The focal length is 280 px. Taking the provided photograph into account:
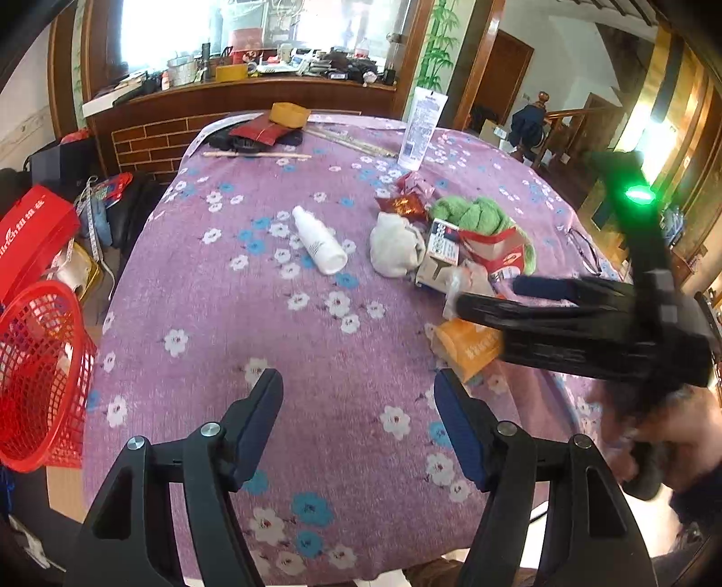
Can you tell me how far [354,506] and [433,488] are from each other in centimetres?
5.8

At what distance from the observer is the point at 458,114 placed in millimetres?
829

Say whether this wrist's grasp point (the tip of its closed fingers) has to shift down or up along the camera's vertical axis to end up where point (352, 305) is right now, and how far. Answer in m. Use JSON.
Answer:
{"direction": "up", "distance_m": 0.030}

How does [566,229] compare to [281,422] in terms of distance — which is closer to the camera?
[281,422]

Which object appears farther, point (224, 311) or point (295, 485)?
point (224, 311)

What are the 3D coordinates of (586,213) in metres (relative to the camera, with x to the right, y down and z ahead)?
(1.744, -0.671, 1.521)

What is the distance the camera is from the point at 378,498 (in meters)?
0.152

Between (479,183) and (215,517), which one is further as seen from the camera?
(479,183)

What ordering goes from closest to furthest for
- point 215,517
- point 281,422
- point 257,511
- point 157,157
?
point 215,517 < point 257,511 < point 281,422 < point 157,157

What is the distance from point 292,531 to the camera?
5.02 inches

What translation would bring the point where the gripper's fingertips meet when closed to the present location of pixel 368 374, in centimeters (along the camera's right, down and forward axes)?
(0.8, 2.4, 8.7)

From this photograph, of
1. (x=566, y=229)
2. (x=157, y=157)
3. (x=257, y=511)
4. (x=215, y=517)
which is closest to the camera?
(x=215, y=517)

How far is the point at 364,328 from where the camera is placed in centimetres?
24.3

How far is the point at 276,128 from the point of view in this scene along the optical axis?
400 millimetres

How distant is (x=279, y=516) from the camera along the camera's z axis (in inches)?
5.22

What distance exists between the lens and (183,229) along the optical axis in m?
0.276

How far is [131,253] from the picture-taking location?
0.794 feet

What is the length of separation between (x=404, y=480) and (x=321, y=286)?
0.608ft

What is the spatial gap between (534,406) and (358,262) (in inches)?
9.24

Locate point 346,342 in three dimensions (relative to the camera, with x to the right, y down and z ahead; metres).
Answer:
(-0.011, 0.035, 0.232)

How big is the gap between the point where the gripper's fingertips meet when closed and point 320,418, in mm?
81

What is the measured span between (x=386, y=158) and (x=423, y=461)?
1.649 feet

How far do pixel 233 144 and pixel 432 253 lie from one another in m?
0.383

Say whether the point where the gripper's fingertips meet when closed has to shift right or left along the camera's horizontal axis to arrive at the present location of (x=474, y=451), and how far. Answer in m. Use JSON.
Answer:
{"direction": "right", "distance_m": 0.035}

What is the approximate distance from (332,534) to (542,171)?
3646 millimetres

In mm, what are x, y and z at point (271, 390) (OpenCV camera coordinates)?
(-35, 36, 102)

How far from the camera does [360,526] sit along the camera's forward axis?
5.38 inches
